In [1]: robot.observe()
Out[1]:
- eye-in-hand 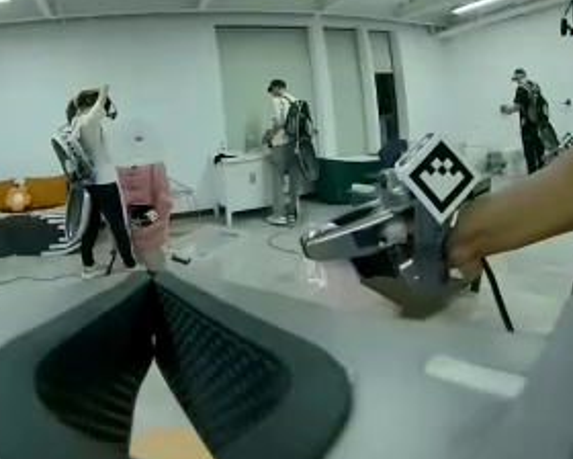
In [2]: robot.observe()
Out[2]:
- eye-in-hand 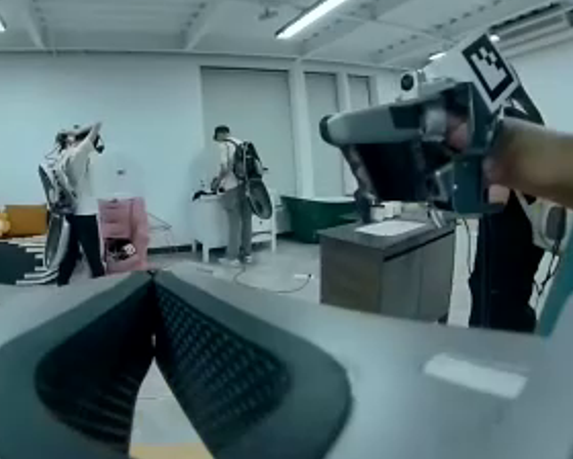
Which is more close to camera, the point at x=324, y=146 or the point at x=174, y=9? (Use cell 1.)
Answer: the point at x=174, y=9
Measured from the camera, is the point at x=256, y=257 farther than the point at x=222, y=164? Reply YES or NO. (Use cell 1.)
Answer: NO
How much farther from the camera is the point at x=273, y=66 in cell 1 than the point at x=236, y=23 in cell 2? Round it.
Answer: 3 ft
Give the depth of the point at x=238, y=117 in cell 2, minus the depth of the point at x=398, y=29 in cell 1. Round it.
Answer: -3 ft
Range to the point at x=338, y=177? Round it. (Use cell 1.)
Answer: 14 ft
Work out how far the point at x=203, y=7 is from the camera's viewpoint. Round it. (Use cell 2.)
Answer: 9 ft
